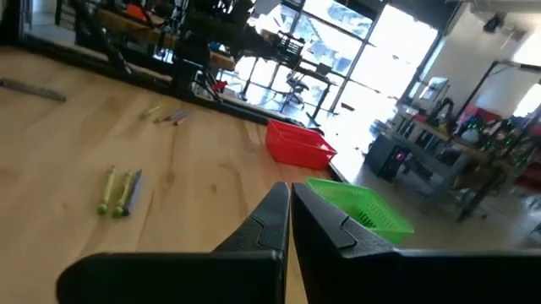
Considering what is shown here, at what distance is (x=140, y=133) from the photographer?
1.543ft

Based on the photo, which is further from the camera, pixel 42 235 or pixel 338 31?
pixel 338 31

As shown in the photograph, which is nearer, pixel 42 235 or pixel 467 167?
pixel 42 235

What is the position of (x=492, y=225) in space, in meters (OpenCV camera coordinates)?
(2.888, 0.971, 3.526)

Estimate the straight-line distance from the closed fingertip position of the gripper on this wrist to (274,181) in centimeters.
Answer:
40.2

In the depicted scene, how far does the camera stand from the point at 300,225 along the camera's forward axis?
3.49 inches

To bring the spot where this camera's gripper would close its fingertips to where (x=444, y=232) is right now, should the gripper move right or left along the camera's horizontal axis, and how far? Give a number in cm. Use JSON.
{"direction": "right", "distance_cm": 176.6}

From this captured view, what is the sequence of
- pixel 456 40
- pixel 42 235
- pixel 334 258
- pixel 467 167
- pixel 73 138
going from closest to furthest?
pixel 334 258 → pixel 42 235 → pixel 73 138 → pixel 467 167 → pixel 456 40

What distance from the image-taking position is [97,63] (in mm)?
629

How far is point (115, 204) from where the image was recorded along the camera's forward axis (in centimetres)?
30.5

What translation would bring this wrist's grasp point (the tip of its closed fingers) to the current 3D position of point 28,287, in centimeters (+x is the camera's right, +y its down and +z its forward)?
(-18.9, 8.3, 9.3)

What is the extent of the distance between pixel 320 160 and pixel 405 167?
3552 mm

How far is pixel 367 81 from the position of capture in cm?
435.9

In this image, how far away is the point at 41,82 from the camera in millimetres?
491

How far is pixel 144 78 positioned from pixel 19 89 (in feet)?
0.846

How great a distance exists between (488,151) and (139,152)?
3615 millimetres

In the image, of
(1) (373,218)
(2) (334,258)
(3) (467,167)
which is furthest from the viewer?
(3) (467,167)

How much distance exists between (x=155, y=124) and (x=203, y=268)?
1.755 ft

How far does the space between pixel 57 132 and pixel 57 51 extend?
1.103 feet

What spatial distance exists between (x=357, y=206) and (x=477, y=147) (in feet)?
10.799

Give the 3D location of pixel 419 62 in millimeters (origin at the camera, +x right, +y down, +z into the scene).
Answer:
(2263, -1336, 4112)

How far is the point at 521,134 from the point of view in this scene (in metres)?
3.059

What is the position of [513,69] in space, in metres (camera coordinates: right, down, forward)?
(3.004, -0.999, 3.353)

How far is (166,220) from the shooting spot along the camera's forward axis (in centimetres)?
31.6

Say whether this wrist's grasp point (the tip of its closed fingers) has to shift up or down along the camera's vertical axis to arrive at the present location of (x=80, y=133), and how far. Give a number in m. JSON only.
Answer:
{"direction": "up", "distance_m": 0.044}

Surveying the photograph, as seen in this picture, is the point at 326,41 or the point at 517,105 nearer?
the point at 517,105

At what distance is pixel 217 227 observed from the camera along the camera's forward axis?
33.9 centimetres
